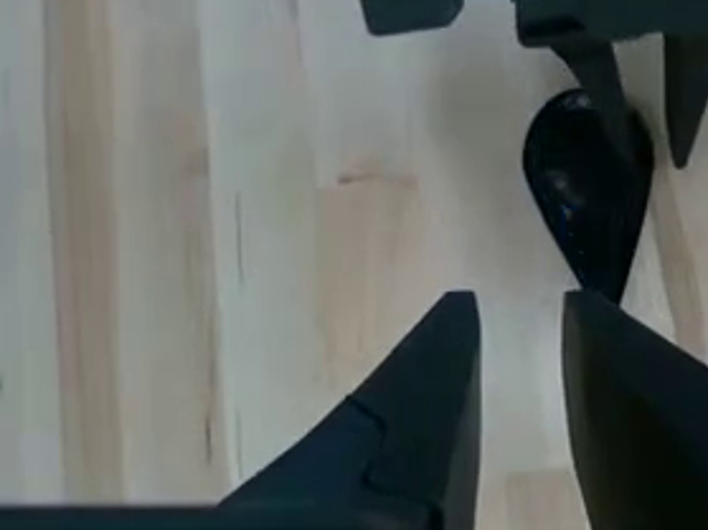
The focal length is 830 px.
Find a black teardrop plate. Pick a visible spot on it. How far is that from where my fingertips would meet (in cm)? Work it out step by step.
Where the fingertips would meet: pixel (540, 334), depth ≈ 10.9 cm
Black teardrop plate: pixel (592, 186), depth ≈ 32.0 cm
Forward = object depth − fingertip depth = 32.0 − 10.9 = 21.1 cm
Right of the fingertips ≈ 4.0 cm
Down from the fingertips ≈ -2.1 cm
Straight-line distance = √(forward² + right² + down²) = √(21.1² + 4.0² + (-2.1)²) = 21.6 cm
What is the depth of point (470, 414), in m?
0.079
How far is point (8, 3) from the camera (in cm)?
39.1
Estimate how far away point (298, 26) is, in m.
0.363
